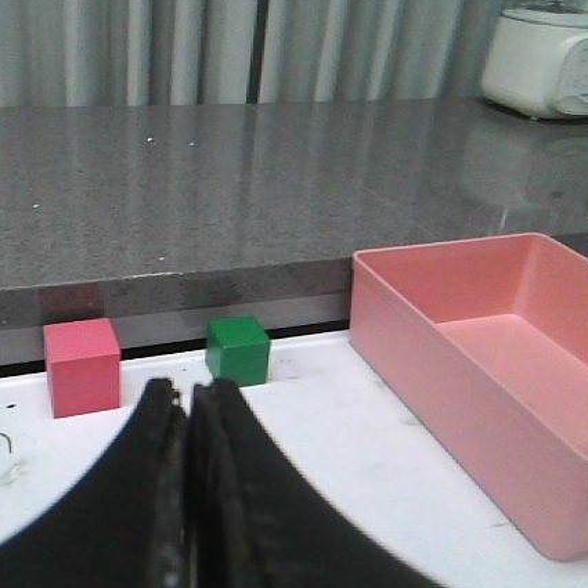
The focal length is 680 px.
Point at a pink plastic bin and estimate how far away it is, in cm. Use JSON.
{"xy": [504, 338], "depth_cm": 74.5}
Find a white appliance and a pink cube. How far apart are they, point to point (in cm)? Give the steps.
White appliance: pixel (559, 58), depth ≈ 115.8 cm
Pink cube: pixel (82, 349), depth ≈ 58.4 cm
Difference in the image plane ≈ 83.0 cm
Depth difference = 115.8 − 58.4 = 57.4 cm
Distance = √(difference in the image plane² + depth difference²) = √(83.0² + 57.4²) = 100.9 cm
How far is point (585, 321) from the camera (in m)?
0.705
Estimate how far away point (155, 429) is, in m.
0.099
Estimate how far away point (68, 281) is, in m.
0.620
